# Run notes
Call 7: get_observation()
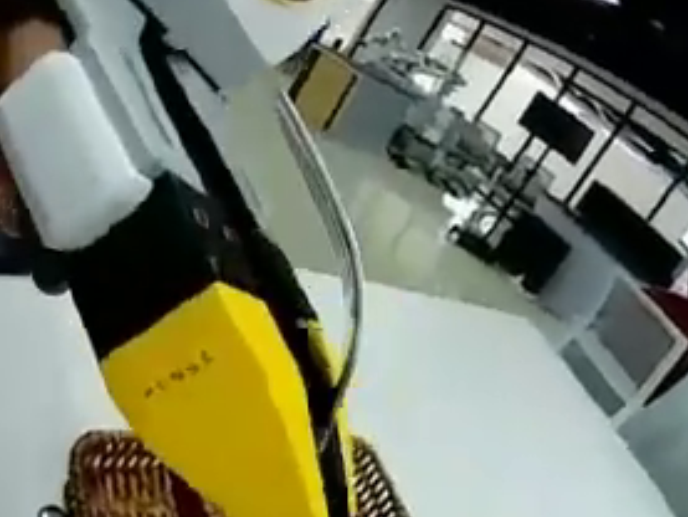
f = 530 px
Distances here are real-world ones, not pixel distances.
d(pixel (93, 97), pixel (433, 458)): 2 feet
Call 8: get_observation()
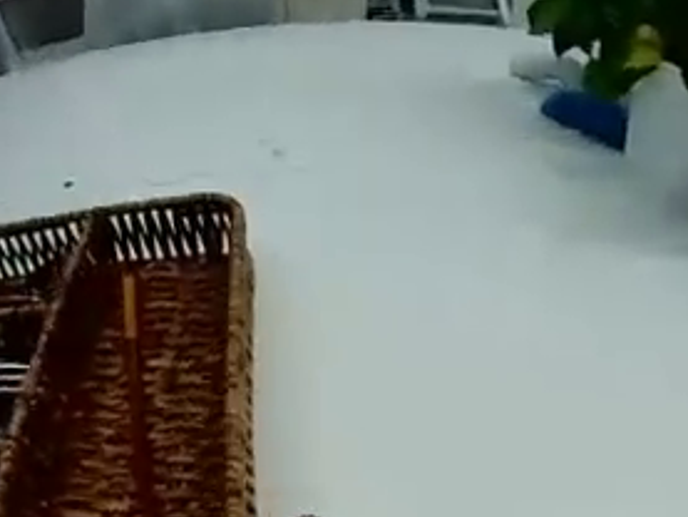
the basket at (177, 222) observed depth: 1 foot
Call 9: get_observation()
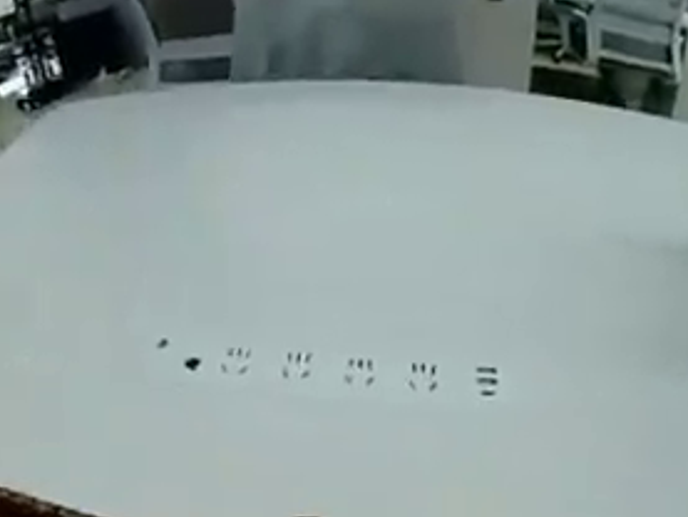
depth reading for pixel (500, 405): 1 foot
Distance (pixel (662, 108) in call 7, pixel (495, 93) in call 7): 7 feet
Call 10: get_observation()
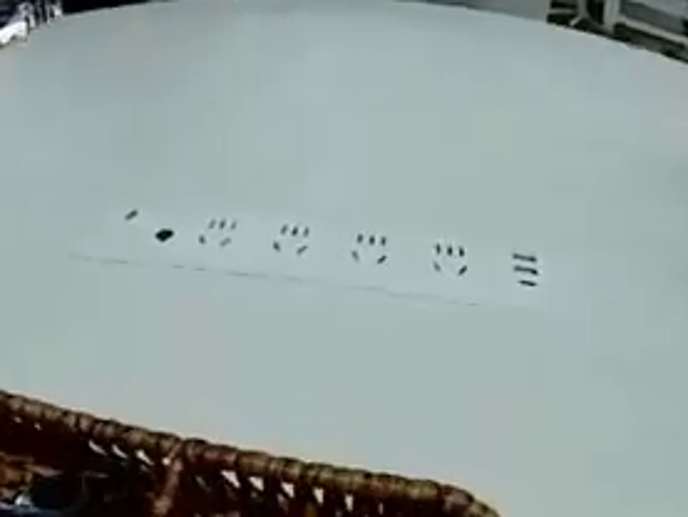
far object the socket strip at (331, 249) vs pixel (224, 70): pixel (224, 70)
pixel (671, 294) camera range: 1 foot
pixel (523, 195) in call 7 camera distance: 16 feet
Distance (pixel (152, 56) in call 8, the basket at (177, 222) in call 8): 2 feet
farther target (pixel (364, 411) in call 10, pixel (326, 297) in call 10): pixel (326, 297) in call 10
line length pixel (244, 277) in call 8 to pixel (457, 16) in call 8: 9 feet
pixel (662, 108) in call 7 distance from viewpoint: 17 feet
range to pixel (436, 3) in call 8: 8 feet
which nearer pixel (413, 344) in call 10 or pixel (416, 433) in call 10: pixel (416, 433) in call 10
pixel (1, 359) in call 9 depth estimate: 1 foot
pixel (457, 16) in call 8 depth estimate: 8 feet
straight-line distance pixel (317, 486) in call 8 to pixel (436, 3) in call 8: 9 feet
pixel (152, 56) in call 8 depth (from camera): 3 feet
